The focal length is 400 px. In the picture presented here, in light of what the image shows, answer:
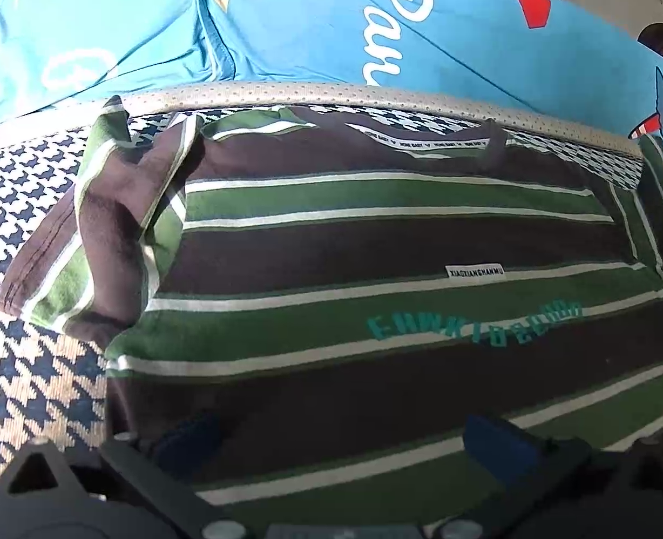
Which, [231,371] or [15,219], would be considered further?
[15,219]

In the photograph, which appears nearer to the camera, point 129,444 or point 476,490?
point 129,444

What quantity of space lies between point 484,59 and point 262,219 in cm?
31.2

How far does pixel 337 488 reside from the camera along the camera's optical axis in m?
0.127

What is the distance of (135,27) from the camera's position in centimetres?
27.5

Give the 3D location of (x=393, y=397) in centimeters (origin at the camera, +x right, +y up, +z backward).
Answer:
(2.5, -5.1, -15.6)

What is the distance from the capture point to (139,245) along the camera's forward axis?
182 millimetres

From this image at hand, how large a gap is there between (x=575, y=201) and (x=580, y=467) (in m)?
0.268

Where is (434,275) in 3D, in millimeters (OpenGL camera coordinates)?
(54, -3, -207)

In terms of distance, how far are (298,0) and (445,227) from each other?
0.805ft

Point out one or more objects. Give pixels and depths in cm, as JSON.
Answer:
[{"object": "blue printed backrest", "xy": [335, 27], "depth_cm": 32.0}]

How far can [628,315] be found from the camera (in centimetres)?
20.5

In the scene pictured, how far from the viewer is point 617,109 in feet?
1.362

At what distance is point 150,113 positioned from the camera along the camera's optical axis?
11.64 inches

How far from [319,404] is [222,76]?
292mm

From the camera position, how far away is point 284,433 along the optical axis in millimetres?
140

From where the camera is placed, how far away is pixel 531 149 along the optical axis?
0.311 meters

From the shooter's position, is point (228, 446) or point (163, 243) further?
point (163, 243)
